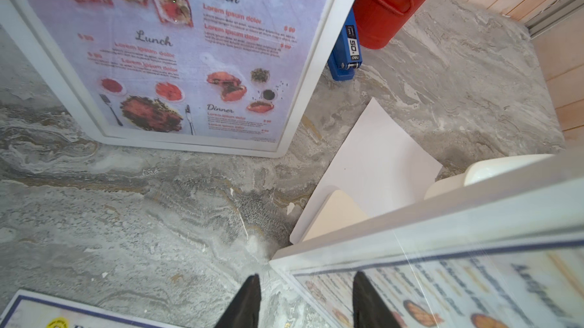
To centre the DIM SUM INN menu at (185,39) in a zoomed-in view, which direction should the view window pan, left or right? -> Left
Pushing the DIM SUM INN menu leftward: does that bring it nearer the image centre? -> No
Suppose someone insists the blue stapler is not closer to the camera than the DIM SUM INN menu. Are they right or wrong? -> Right
